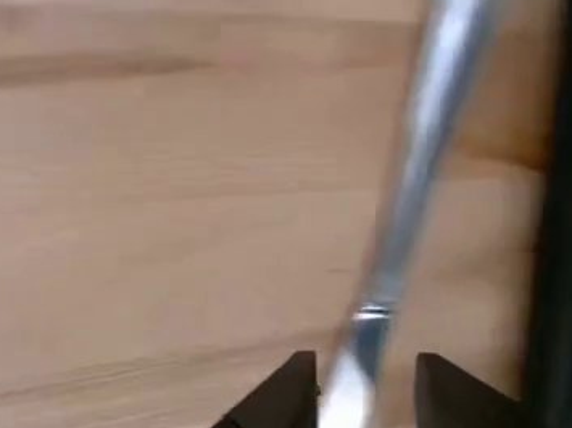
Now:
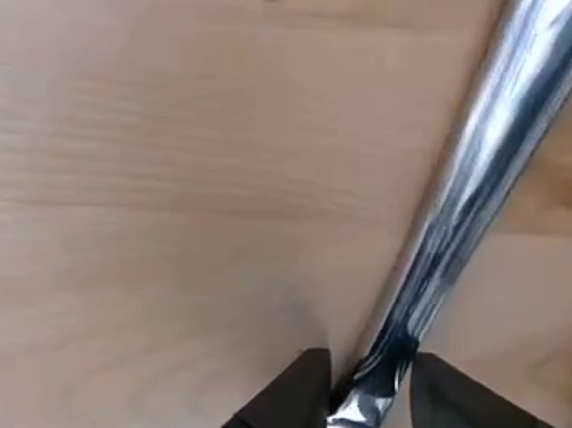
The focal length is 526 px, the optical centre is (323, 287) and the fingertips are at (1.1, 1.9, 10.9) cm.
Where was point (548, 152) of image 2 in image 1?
[465, 127]
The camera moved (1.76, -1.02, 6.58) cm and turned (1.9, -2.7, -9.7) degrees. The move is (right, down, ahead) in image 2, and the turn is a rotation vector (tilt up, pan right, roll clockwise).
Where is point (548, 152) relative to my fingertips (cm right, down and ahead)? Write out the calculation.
In image 1: (465, 127)
Lens distortion: small
With the camera's turn undone = (465, 127) rotated by (-1.9, 2.7, 9.7) degrees = (514, 172)
Parallax in x = 514 - 548 = -34 px
Pixels from centre = 514 - 323 = 191 px
Depth = (focal length * move right - pixels from centre * move ahead) / parallax = (526 * 1.76 - 191 * 6.58) / (-34) = (925.76 - 1256.78) / (-34) = -331.02 / (-34) = 9.7 cm
Right of the camera = (x - centre x) * depth / focal length = (548 - 323) * 9.7 / 526 = 4.1 cm
Down from the camera = (y - centre y) * depth / focal length = (152 - 287) * 9.7 / 526 = -2.5 cm
Offset = (right, down, depth) - fingertips = (4.1, -2.5, 9.7) - (1.1, 1.9, 10.9) = (3.0, -4.4, -1.2) cm
If I closed now, would that point be between the fingertips? no
